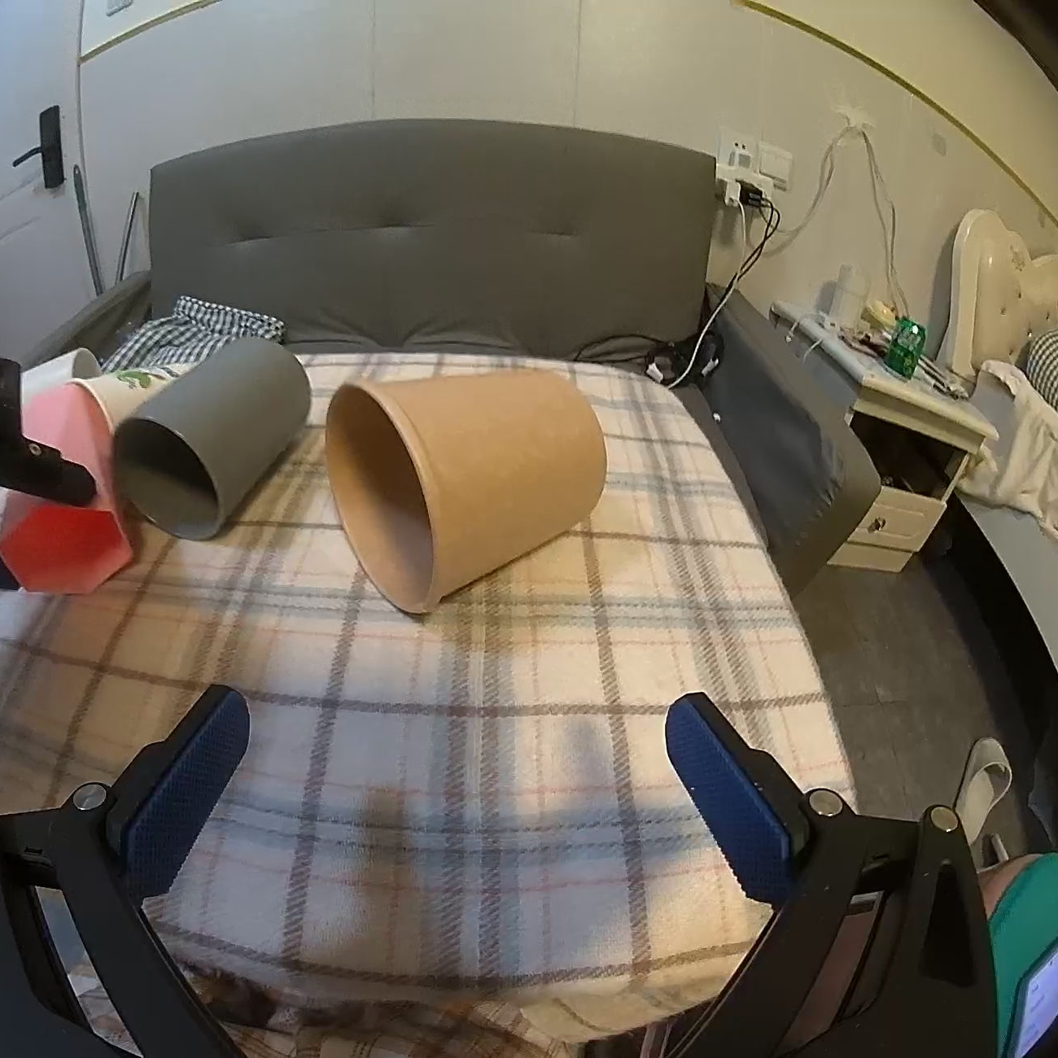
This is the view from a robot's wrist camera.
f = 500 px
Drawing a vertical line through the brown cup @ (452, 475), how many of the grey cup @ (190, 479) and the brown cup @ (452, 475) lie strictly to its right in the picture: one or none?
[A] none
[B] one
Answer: [A] none
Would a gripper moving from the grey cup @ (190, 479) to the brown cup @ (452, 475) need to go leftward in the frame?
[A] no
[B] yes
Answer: [A] no
